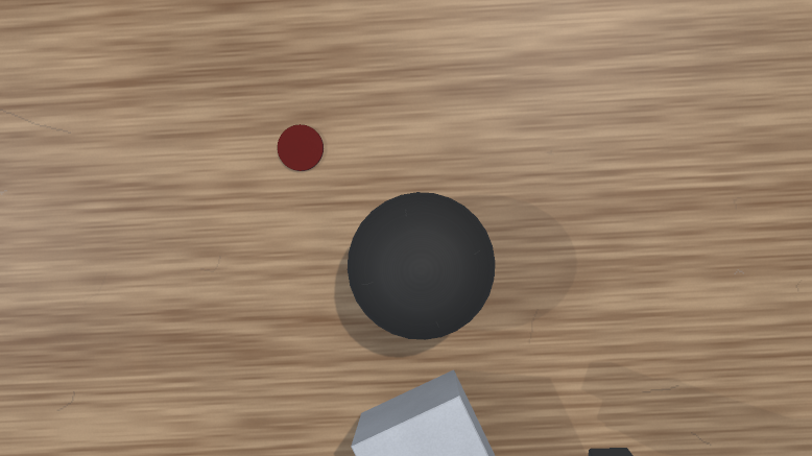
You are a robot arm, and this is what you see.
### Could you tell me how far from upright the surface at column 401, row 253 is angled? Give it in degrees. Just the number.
69

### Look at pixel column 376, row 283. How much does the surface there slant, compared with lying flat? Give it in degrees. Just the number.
36

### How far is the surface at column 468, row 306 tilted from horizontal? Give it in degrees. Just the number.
52

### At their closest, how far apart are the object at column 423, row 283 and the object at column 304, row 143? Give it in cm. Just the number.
3.8

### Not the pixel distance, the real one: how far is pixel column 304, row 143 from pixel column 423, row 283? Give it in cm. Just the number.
9.2

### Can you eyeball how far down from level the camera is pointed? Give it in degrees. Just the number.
89

